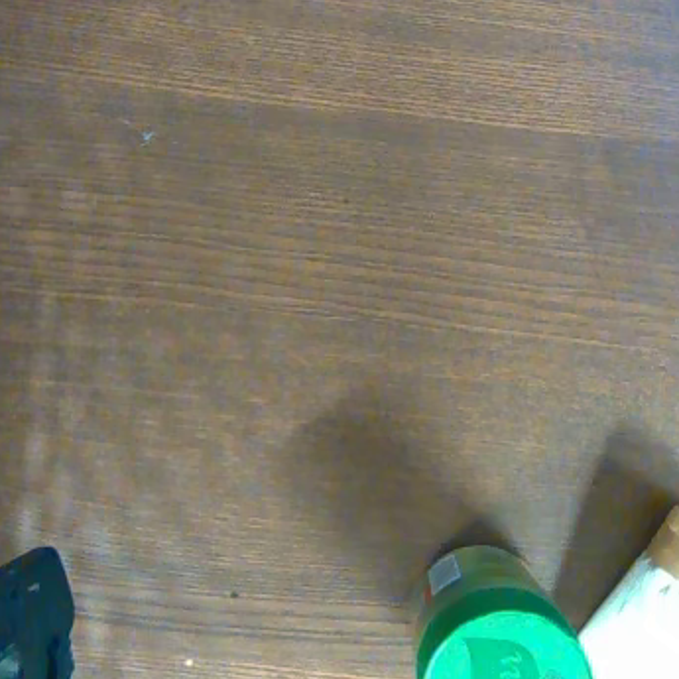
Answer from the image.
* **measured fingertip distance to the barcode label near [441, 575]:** 8in
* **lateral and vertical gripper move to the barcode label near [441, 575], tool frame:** right: 1in / down: 6in
